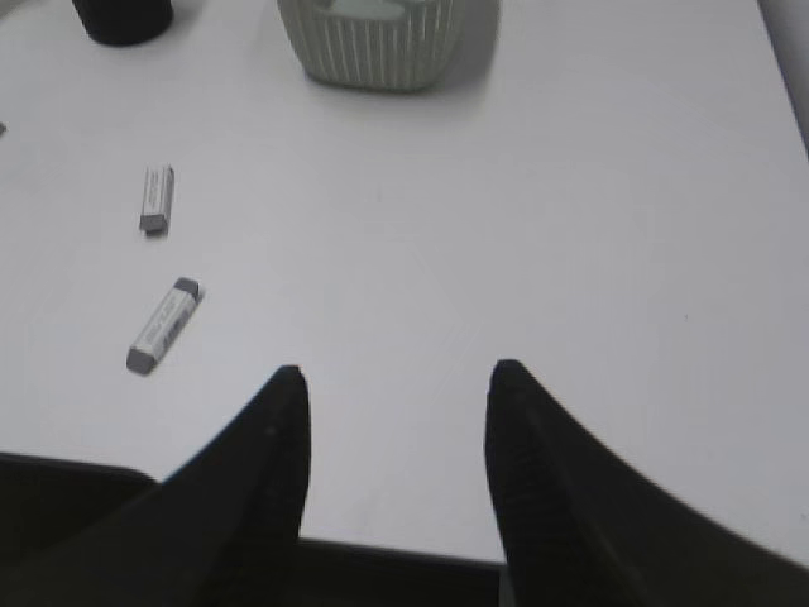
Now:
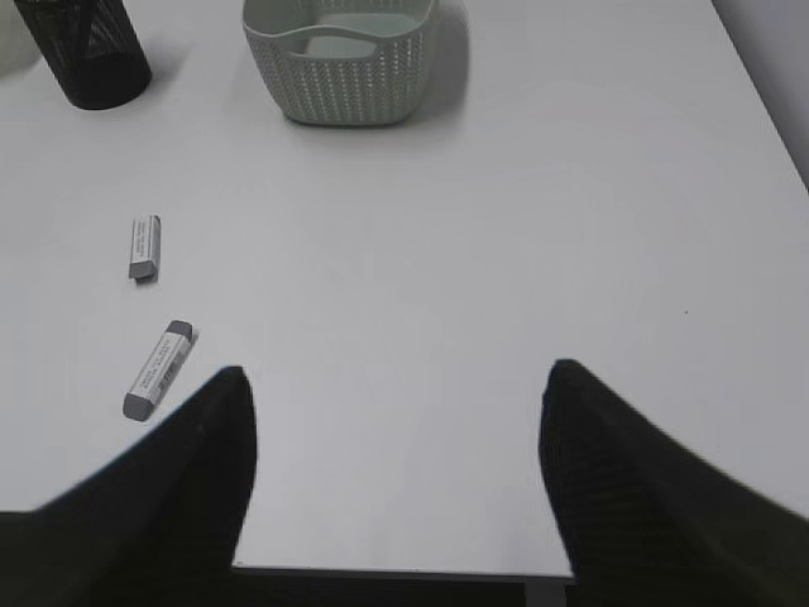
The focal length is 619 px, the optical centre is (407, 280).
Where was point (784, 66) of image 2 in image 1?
out of view
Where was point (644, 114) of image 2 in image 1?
[671, 106]
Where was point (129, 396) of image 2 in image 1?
[133, 351]
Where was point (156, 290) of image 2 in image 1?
[165, 244]
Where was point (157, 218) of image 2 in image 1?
[171, 170]
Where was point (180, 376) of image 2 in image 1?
[183, 334]
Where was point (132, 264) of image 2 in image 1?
[143, 216]
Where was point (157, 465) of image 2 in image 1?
on the gripper
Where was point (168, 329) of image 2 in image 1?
[175, 285]
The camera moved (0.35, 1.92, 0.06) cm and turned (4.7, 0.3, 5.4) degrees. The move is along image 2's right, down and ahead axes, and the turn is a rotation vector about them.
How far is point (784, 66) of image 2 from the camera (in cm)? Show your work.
In image 1: out of view, so can't triangulate
Depth by eye ≈ 51.4 cm
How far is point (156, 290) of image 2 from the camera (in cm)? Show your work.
In image 1: (165, 244)
Lens distortion: small
Without the rotation = (165, 244) rotated by (-4.7, -0.3, -5.4) degrees = (161, 318)
Disparity in y = 318 - 290 = 28 px
Pixels from centre = 318 - 280 = 38 px
Depth = (focal length × move down - pixels from centre × move ahead) / disparity = (619 × 1.92 - 38 × 0.06) / 28 = (1188.48 - 2.28) / 28 = 1186.2 / 28 = 42.4 cm
